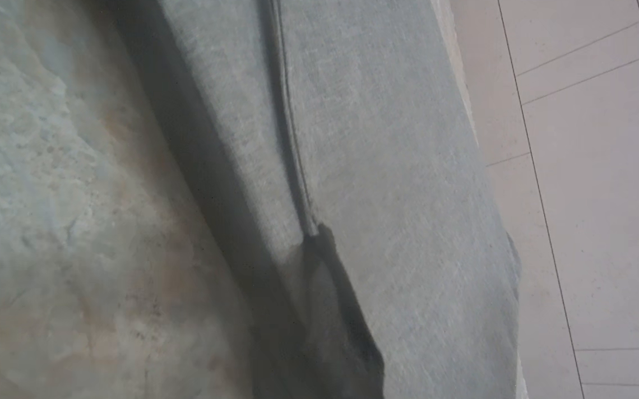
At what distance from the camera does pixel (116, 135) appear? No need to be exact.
11 centimetres
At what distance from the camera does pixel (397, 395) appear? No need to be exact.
14 centimetres
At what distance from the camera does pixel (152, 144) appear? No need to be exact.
12 centimetres
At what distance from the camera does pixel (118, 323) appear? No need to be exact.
9 centimetres
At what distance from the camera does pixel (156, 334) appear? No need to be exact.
10 centimetres
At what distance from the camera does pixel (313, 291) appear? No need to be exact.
10 centimetres
